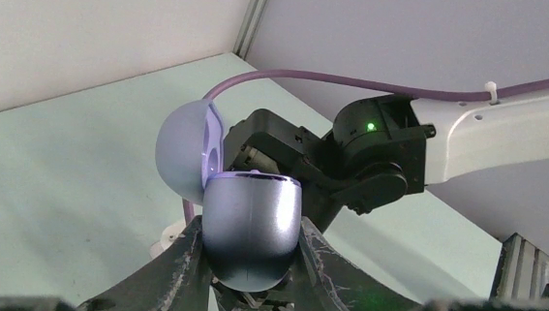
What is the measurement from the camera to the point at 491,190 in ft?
2.77

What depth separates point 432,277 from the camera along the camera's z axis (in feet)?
2.15

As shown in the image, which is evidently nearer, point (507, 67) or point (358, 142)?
point (358, 142)

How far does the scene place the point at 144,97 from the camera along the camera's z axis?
2.374ft

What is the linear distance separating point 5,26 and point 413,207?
706 mm

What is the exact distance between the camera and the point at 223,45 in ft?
3.14

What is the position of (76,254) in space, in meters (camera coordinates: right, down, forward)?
(-0.224, 0.111, 0.455)

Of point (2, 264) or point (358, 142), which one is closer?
point (358, 142)

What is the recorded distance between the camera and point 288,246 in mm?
122

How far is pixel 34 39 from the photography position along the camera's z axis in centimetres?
56.0

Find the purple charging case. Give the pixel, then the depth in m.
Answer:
(251, 216), 0.120 m

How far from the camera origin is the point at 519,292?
0.71m

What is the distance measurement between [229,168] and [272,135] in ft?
0.14

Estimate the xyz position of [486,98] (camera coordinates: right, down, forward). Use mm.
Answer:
(166, -45, 334)

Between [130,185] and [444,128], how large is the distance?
410 mm

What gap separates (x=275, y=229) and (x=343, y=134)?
23.5 centimetres

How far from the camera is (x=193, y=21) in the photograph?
81.9 cm

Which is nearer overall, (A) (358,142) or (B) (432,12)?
(A) (358,142)
